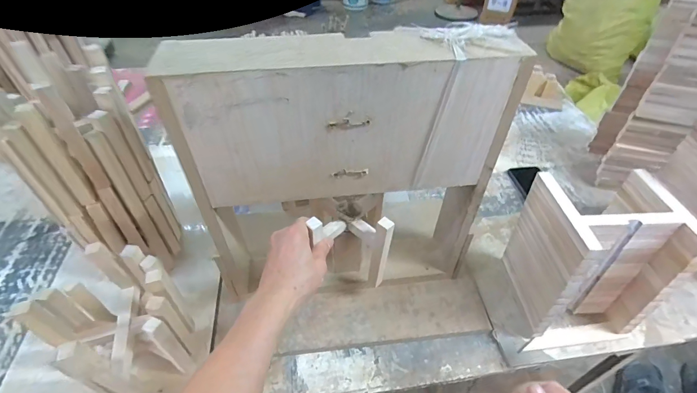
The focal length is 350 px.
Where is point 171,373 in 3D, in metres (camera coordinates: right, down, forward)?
(-0.276, 0.276, 0.546)

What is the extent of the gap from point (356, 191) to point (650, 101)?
637 mm

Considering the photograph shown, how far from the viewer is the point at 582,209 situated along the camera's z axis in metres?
0.79

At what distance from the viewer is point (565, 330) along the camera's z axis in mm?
586

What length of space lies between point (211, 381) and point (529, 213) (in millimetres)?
503

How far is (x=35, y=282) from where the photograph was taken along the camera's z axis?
65.7cm

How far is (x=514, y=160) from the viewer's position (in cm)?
90.3

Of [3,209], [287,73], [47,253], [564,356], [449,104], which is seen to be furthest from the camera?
[3,209]

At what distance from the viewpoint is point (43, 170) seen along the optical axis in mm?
439

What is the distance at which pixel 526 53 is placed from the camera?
1.172 ft

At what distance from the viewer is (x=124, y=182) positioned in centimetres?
51.4

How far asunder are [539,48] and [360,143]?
8.062 ft

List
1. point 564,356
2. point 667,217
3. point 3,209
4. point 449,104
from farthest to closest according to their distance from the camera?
1. point 3,209
2. point 564,356
3. point 667,217
4. point 449,104

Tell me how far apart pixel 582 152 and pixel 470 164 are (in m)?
0.64

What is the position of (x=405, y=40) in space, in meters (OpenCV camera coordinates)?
(0.062, -0.167, 0.377)

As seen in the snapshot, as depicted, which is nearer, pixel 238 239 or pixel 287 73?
pixel 287 73

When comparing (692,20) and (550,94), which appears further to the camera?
(550,94)

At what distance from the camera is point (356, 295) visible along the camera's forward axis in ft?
2.08

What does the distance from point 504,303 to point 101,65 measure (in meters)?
0.72

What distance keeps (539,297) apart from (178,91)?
0.57 meters

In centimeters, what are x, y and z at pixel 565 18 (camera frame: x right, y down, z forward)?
(131.7, -107.5, 212.0)

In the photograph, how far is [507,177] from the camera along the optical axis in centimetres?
86.0

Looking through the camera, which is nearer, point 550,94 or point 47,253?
point 47,253
